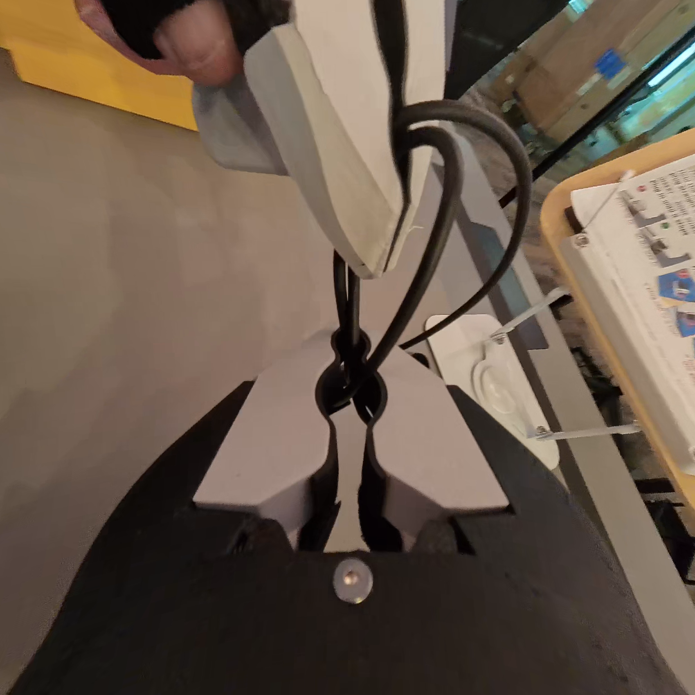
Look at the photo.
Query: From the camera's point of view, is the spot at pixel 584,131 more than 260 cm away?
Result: No
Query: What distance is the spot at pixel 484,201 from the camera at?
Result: 67.0 cm
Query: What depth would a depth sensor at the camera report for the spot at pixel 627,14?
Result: 253.8 cm
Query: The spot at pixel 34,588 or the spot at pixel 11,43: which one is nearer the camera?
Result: The spot at pixel 34,588
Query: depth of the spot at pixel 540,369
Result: 51.5 cm
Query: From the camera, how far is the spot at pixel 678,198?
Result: 29.1 cm
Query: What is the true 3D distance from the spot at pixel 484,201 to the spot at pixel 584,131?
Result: 128.5 cm
